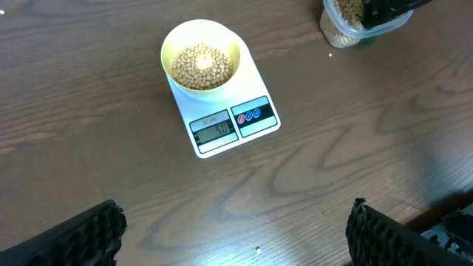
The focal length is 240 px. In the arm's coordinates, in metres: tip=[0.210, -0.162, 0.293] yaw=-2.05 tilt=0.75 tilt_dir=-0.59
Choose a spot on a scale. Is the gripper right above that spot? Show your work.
Scale: at (229, 115)
Where the gripper would land: (216, 208)
Gap right in the image ≈ 0.015 m
Gap up in the image ≈ 0.147 m
Image right, in the arm's axes = (cos(yaw), sin(yaw)) = (cos(-2.05), sin(-2.05)) = (-0.461, -0.887)
Image up, in the arm's axes = (-sin(yaw), cos(yaw)) = (0.887, -0.461)
Move = gap right × image right + gap up × image up = 0.015 × (-0.461, -0.887) + 0.147 × (0.887, -0.461) = (0.123, -0.081) m
Goal = tip + move = (0.210, -0.162) + (0.123, -0.081) = (0.333, -0.243) m
Distance to move = √(0.123² + (-0.081)²) = 0.147 m
Lined up (within 0.02 m)? 0.147 ≥ 0.02, so no
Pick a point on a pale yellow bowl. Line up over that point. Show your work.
Pale yellow bowl: at (197, 32)
Where the gripper would land: (216, 208)
Gap right in the image ≈ -0.043 m
Gap up in the image ≈ 0.266 m
Image right, in the arm's axes = (cos(yaw), sin(yaw)) = (cos(-2.05), sin(-2.05)) = (-0.461, -0.887)
Image up, in the arm's axes = (-sin(yaw), cos(yaw)) = (0.887, -0.461)
Move = gap right × image right + gap up × image up = -0.043 × (-0.461, -0.887) + 0.266 × (0.887, -0.461) = (0.256, -0.084) m
Goal = tip + move = (0.210, -0.162) + (0.256, -0.084) = (0.466, -0.246) m
Distance to move = √(0.256² + (-0.084)²) = 0.269 m
Lined up already (within 0.02 m)? 0.269 ≥ 0.02, so no
